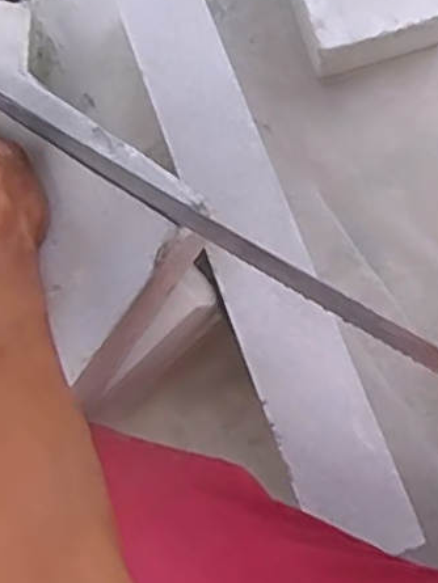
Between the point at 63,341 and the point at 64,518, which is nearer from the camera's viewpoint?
the point at 64,518

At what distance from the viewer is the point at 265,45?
81.9 centimetres

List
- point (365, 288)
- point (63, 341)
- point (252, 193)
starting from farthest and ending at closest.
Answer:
point (365, 288), point (252, 193), point (63, 341)

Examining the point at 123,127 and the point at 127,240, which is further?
the point at 123,127

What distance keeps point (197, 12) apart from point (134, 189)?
22.2 centimetres

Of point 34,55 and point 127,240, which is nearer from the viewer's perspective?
point 127,240

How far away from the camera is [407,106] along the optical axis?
31.30 inches

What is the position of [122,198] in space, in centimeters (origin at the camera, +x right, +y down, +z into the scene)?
(-6.2, -6.2, 49.2)

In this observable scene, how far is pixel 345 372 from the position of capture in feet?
1.855

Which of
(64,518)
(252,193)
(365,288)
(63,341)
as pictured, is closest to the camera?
(64,518)

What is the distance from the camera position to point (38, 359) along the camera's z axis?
37.8 centimetres

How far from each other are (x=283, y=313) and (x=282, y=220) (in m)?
0.076

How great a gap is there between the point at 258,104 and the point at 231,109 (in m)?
0.197

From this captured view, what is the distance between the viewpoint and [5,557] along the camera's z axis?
277mm

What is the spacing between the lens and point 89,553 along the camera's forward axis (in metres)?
0.299

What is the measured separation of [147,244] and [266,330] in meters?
0.131

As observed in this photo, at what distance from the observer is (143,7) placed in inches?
24.84

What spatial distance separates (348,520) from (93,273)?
0.246m

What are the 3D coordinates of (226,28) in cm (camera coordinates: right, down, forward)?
(0.8, -30.2, 82.5)

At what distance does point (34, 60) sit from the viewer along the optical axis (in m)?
0.776

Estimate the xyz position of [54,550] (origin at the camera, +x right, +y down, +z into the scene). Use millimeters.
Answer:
(-58, 90, 289)

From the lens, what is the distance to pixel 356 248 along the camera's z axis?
0.761 metres

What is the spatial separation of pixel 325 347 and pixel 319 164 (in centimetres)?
28.0
